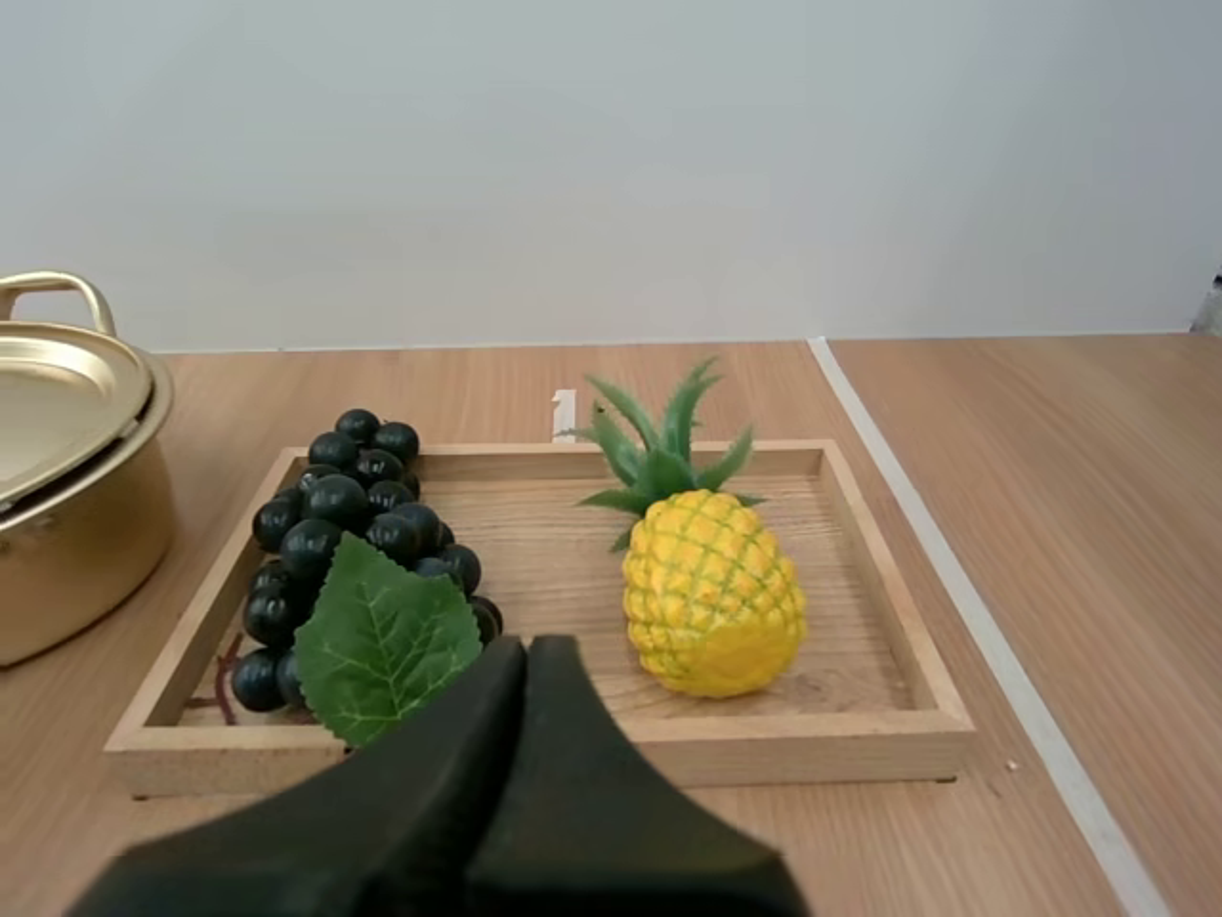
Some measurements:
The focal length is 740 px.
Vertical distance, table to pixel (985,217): 7.9 cm
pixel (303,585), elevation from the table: 5.1 cm
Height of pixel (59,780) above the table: 0.0 cm
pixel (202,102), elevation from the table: 14.8 cm
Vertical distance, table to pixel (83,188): 10.4 cm
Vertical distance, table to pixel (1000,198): 9.0 cm
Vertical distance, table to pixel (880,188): 9.6 cm
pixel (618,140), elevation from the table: 12.5 cm
